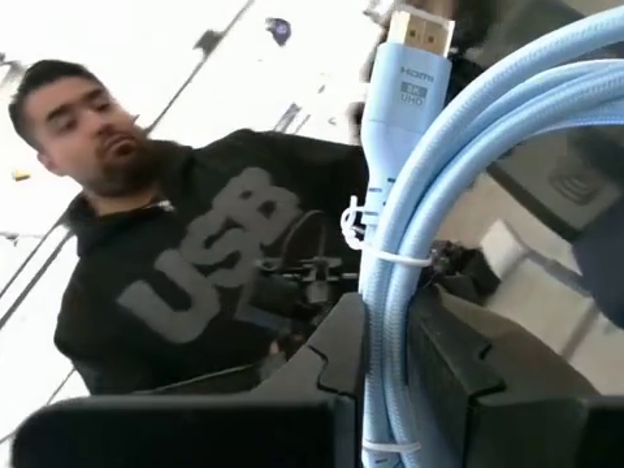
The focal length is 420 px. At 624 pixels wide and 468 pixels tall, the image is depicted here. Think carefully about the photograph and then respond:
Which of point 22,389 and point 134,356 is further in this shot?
point 22,389

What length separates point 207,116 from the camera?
9.126 feet

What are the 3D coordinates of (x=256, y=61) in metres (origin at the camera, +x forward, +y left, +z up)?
(2.820, 0.359, 1.140)

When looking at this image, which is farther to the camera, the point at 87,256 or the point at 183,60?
the point at 183,60

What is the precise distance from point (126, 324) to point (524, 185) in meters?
1.181

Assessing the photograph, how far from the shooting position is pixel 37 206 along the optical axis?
2443 mm

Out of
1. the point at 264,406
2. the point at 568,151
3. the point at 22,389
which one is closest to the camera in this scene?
the point at 264,406

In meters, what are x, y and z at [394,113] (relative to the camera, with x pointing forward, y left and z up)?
(0.102, -0.020, 0.029)

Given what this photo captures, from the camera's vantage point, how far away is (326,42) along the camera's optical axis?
9.355 feet

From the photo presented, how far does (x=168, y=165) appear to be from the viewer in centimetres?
73.0

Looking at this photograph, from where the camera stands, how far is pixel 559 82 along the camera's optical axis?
0.087m

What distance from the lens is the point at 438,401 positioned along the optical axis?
0.245 ft

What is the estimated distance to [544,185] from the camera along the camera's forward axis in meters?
1.258

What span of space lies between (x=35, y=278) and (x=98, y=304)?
2.188m

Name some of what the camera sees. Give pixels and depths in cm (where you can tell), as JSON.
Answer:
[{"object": "thin tie", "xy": [380, 258]}, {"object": "person", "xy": [182, 286], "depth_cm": 64.7}, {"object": "cable", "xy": [443, 195]}]

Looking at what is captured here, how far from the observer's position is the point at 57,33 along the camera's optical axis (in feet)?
8.494

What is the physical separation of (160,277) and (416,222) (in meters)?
0.617

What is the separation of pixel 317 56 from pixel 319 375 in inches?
119.58
